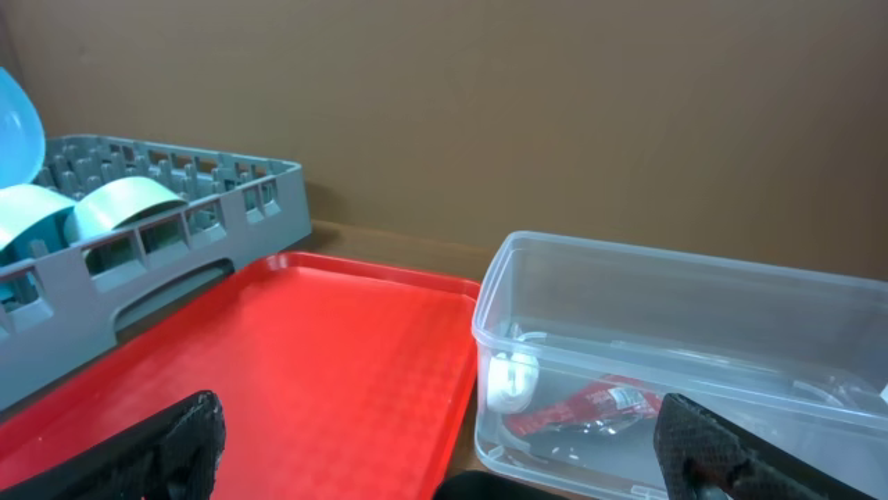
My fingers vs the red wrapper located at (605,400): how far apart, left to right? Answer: 10.7 centimeters right
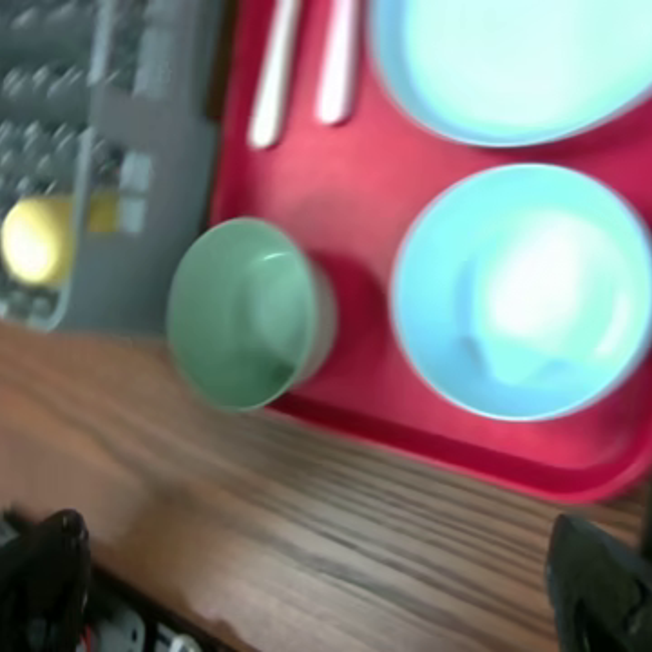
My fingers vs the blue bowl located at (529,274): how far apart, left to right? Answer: 11.0 centimeters right
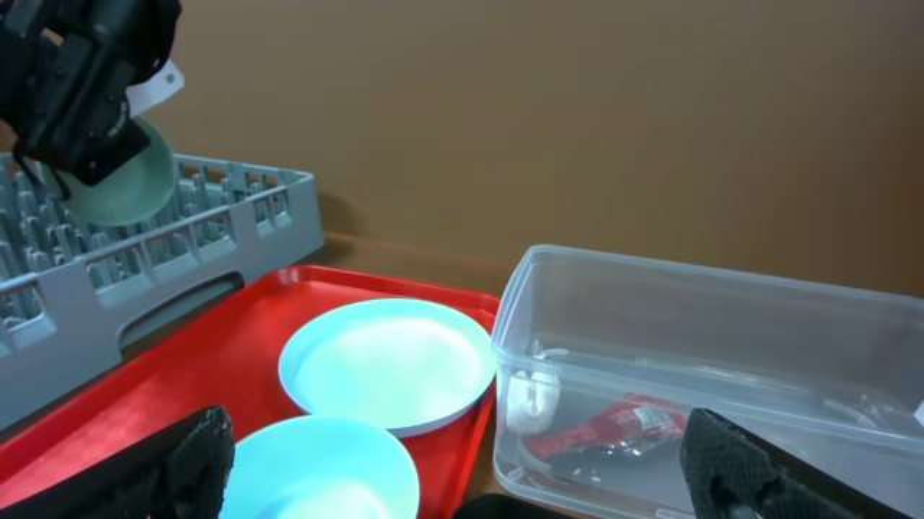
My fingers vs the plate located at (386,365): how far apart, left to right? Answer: 6.5 centimeters left
